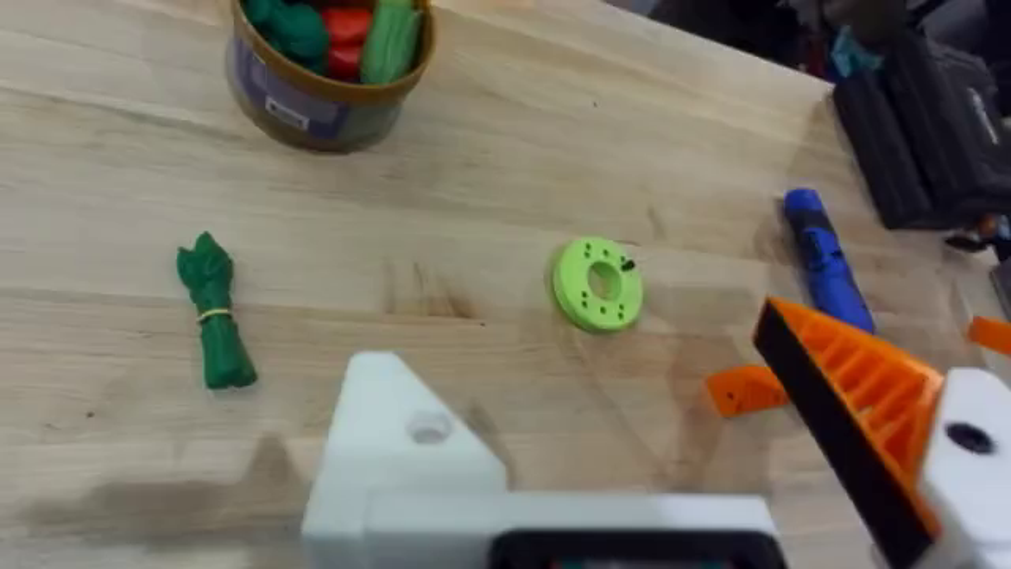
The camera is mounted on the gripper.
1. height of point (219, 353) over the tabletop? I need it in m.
About 0.021 meters.
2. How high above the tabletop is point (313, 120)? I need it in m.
About 0.051 meters.
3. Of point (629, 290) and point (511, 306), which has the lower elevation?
Point (511, 306).
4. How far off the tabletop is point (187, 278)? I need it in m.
About 0.015 meters.
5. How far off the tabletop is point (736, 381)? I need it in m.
About 0.034 meters.
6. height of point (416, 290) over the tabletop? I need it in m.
About 0.000 meters.
